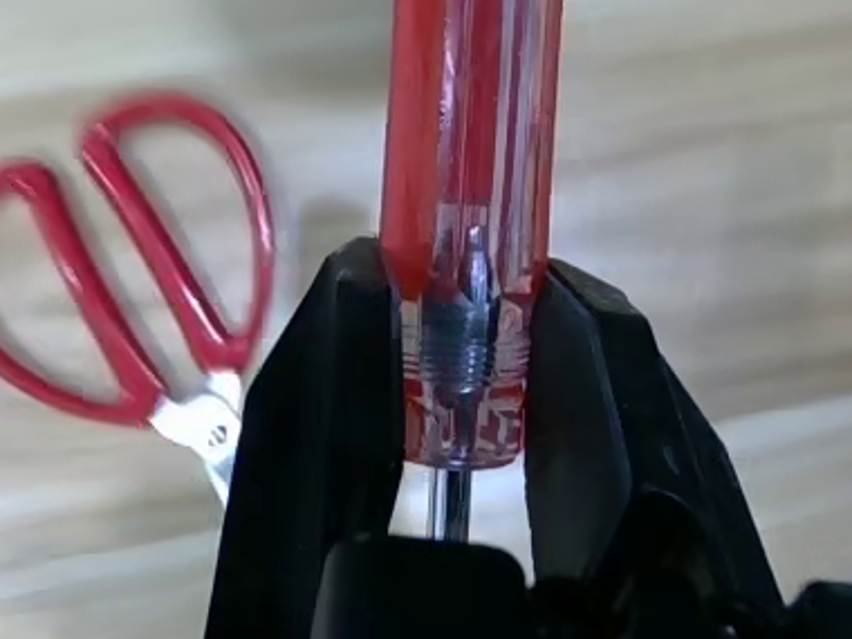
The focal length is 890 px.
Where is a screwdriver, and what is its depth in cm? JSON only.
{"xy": [471, 117], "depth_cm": 12.2}
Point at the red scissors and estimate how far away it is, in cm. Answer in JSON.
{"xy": [153, 238], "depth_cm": 25.8}
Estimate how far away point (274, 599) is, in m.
0.074
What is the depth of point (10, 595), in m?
0.241
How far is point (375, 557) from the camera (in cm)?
6.6
